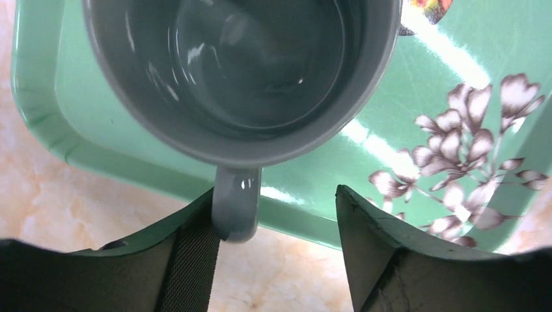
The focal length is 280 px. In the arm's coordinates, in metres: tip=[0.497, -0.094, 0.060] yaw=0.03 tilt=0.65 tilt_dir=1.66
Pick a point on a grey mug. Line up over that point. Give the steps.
Grey mug: at (244, 77)
Going straight down, the gripper lands at: (282, 175)
Gap right in the picture ≈ -0.018 m
Gap up in the picture ≈ 0.059 m
Picture right, in the arm's axes = (cos(yaw), sin(yaw)) = (cos(0.03), sin(0.03)) = (1.000, 0.030)
Picture up, in the arm's axes = (-sin(yaw), cos(yaw)) = (-0.030, 1.000)
Move = gap right × picture right + gap up × picture up = -0.018 × (1.000, 0.030) + 0.059 × (-0.030, 1.000) = (-0.020, 0.058) m
Target = tip + move = (0.497, -0.094) + (-0.020, 0.058) = (0.477, -0.036) m
Distance to move = √((-0.020)² + 0.058²) = 0.061 m
Lined up before moving (within 0.02 m)? 0.061 ≥ 0.02, so no
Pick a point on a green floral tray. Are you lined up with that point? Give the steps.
Green floral tray: at (439, 152)
Going straight down, the gripper lands at: (282, 175)
Gap right in the picture ≈ 0.098 m
Gap up in the picture ≈ 0.015 m
Picture right, in the arm's axes = (cos(yaw), sin(yaw)) = (cos(0.03), sin(0.03)) = (1.000, 0.030)
Picture up, in the arm's axes = (-sin(yaw), cos(yaw)) = (-0.030, 1.000)
Move = gap right × picture right + gap up × picture up = 0.098 × (1.000, 0.030) + 0.015 × (-0.030, 1.000) = (0.098, 0.018) m
Target = tip + move = (0.497, -0.094) + (0.098, 0.018) = (0.595, -0.076) m
Distance to move = √(0.098² + 0.018²) = 0.100 m
Lined up (within 0.02 m)? 0.100 ≥ 0.02, so no
